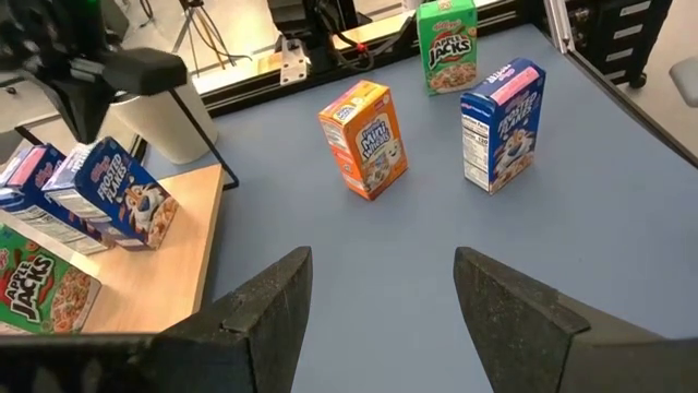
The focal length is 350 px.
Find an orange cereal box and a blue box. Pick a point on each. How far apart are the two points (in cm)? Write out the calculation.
Orange cereal box: at (357, 119), depth ≈ 36.1 cm
Blue box: at (500, 105), depth ≈ 31.5 cm
Offset in the image plane ≈ 12.7 cm
Depth offset = 36.1 - 31.5 = 4.6 cm
Straight-line distance = √(offset in the image plane² + depth offset²) = √(12.7² + 4.6²) = 13.5 cm
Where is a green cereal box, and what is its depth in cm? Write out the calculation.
Position in the image: (447, 16)
Edge pixels: (420, 47), (476, 47)
Span in pixels = 476 - 420 = 56 px
Real span ≈ 7.5 cm
Depth = focal length · real span / span in pixels = 350 · 7.5 / 56 = 46.9 cm
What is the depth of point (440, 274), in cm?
35.7
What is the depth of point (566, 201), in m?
0.37
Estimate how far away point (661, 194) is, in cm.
35.0
